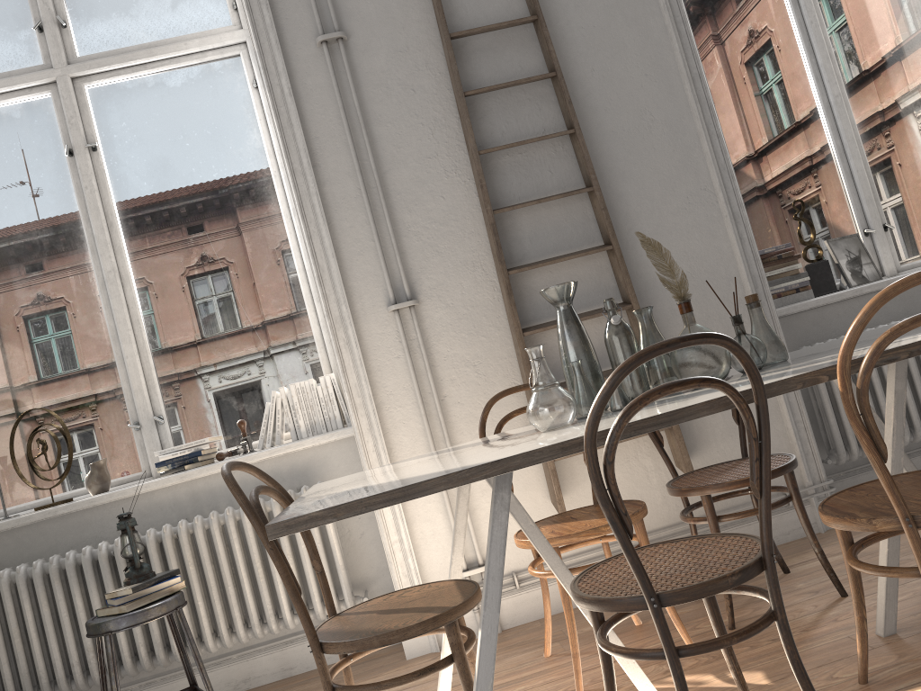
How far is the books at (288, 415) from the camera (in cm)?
355.0
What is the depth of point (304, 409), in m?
3.53
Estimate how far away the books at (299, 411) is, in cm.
352.5
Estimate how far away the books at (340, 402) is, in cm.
355.6
